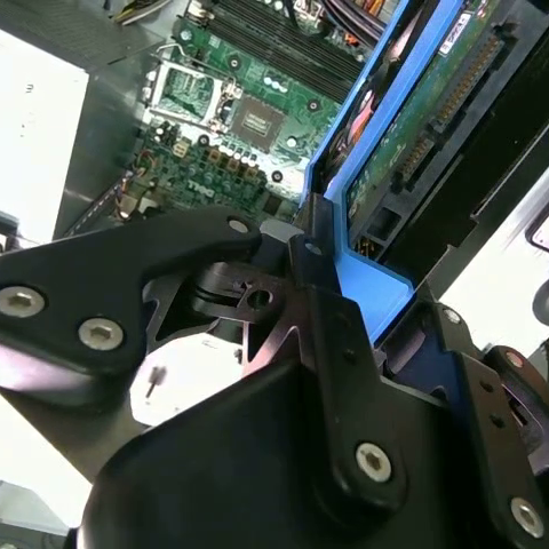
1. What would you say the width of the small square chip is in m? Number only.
0.039
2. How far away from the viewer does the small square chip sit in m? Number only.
0.407
